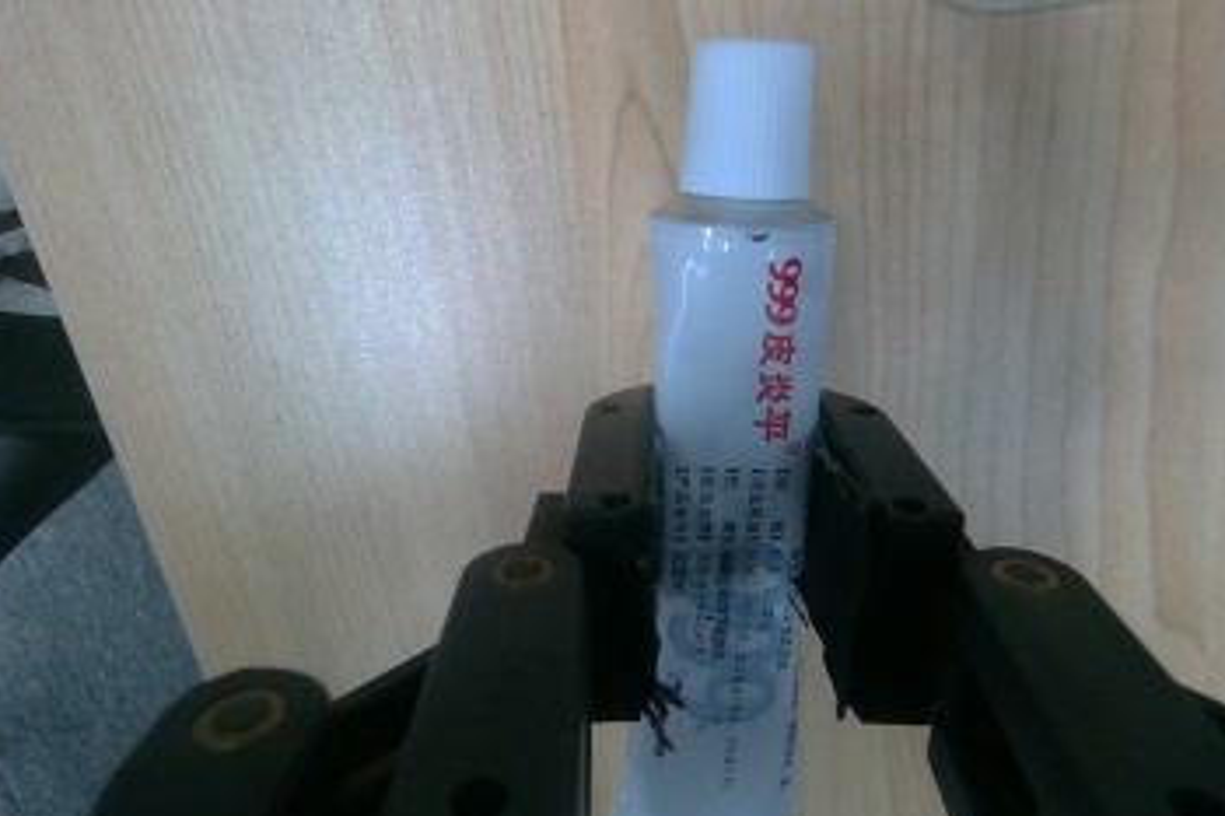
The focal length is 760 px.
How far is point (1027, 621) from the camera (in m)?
0.07
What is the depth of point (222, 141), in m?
0.15
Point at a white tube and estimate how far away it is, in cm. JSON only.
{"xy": [743, 250], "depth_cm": 8.0}
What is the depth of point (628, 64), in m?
0.15
